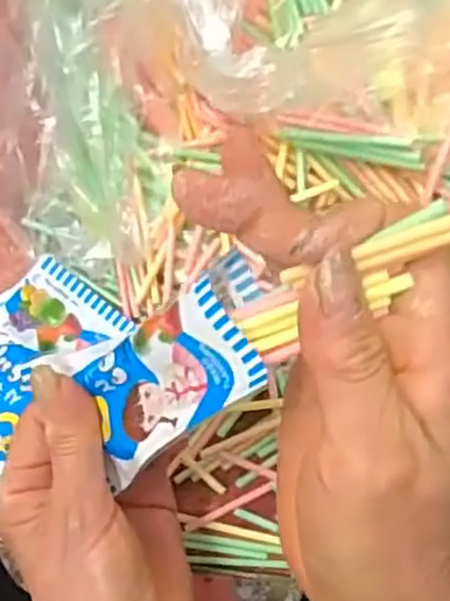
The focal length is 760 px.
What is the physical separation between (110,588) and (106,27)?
0.788 feet

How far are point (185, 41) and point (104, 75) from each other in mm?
44

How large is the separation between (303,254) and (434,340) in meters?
0.042

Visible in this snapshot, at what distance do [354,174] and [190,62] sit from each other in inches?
3.98

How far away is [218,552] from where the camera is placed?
35.1 cm

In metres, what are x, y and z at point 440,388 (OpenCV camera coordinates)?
(0.058, 0.025, 0.213)

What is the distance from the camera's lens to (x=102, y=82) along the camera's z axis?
1.193ft

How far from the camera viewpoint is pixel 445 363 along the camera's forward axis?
0.704 ft

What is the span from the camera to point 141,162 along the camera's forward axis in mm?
384

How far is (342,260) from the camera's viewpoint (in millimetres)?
211

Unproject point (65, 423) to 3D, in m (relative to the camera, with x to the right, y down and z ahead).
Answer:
(-0.057, 0.044, 0.265)

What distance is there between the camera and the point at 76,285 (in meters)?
0.370

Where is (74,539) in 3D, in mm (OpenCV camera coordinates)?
(-54, 85, 258)

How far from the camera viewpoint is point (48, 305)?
1.199 feet

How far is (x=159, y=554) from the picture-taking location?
11.59 inches

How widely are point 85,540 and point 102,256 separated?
14.1cm

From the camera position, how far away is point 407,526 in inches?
8.28
